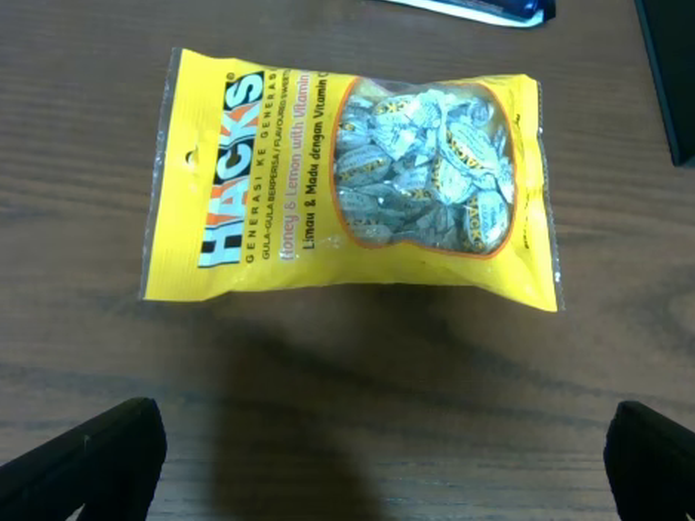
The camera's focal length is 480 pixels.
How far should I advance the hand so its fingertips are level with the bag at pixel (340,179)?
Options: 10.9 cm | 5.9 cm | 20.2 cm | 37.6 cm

10.9 cm

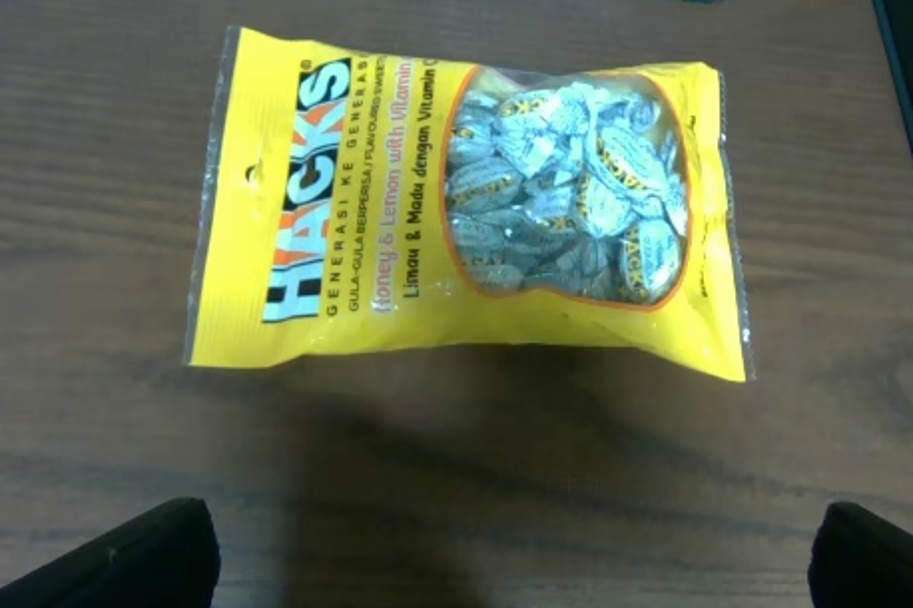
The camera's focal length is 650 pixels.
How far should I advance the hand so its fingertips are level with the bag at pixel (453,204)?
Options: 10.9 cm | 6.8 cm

10.9 cm

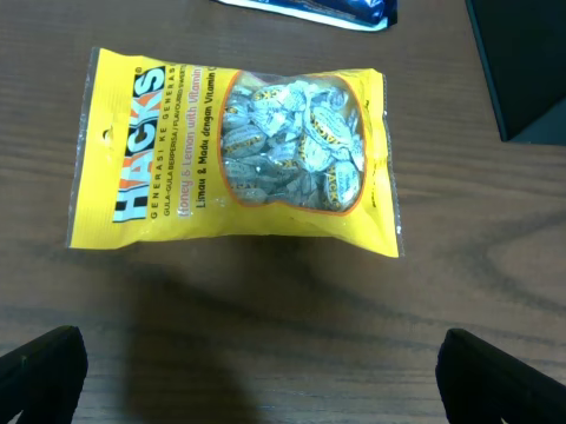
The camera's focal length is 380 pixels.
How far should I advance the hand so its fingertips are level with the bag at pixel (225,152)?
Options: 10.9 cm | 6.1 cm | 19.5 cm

10.9 cm

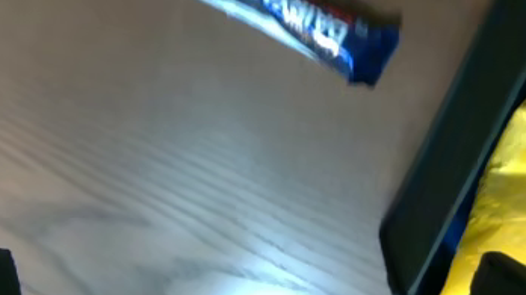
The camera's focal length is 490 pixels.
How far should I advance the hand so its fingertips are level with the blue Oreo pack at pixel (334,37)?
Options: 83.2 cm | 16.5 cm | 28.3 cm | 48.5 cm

16.5 cm

